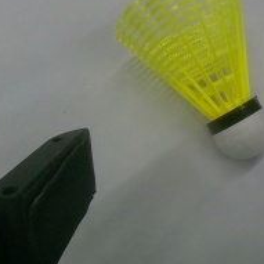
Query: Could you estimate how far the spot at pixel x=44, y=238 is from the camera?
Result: ~0.074 m.
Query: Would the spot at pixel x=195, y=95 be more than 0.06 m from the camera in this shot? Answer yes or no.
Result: Yes.
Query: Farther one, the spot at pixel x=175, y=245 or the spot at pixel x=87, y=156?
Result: The spot at pixel x=175, y=245.
